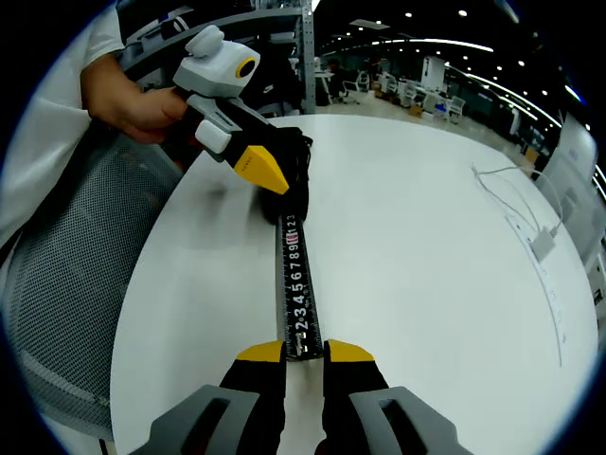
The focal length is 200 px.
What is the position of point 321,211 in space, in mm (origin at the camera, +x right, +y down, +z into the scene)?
(18, -32, 220)

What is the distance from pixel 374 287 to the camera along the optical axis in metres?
0.161

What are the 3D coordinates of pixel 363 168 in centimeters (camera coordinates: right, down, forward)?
(8.9, -11.0, 28.4)

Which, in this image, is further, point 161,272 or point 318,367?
point 161,272

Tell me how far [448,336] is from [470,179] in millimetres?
338

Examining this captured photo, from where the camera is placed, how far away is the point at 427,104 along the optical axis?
2.462m

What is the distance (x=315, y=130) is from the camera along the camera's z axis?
393 mm

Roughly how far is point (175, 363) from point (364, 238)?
209 mm

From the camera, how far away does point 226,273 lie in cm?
17.1

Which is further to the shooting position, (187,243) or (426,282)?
(187,243)

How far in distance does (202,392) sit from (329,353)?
0.064 metres

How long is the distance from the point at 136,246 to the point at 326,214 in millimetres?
260

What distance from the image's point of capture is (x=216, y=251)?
0.187 metres

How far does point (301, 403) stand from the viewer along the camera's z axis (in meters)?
0.103

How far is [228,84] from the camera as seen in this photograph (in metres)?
0.147

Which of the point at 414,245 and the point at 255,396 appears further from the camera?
the point at 414,245

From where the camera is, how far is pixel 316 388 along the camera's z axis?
11.1 centimetres
